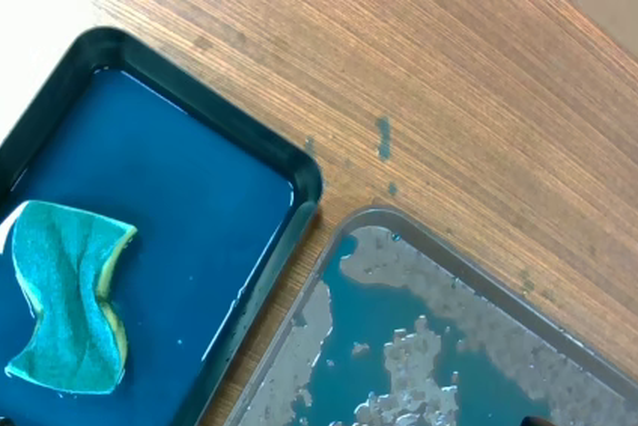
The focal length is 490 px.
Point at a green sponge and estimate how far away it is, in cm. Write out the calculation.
Pixel: (69, 241)
Edges: (62, 390), (75, 210)
Size in pixels = sqrt((75 - 62)**2 + (390 - 210)**2) = 180 px
Physical size ~ 11.0 cm
Distance from the camera = focal length * physical size / size in pixels = 490 * 11.0 / 180 = 29.9 cm
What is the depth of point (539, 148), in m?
0.44
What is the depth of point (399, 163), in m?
0.40
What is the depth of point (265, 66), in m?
0.37
